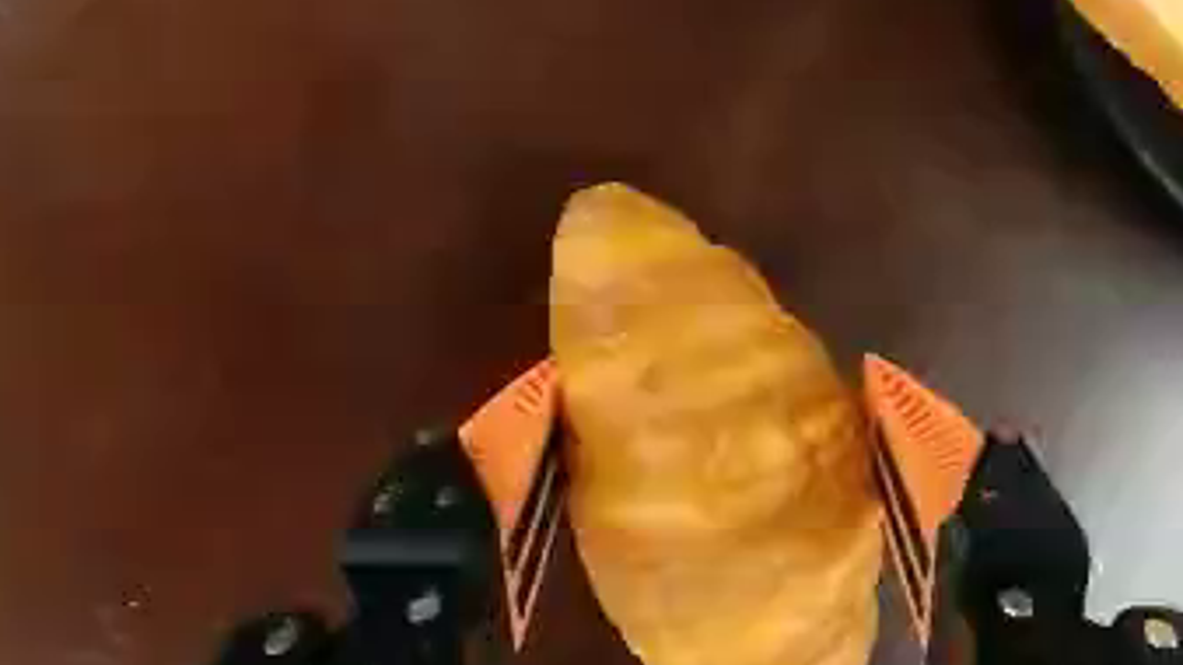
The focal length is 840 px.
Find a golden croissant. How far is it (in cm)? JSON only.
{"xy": [726, 509], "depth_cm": 15.7}
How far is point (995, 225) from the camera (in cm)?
21.6
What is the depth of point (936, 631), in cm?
13.4
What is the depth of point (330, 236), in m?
0.18
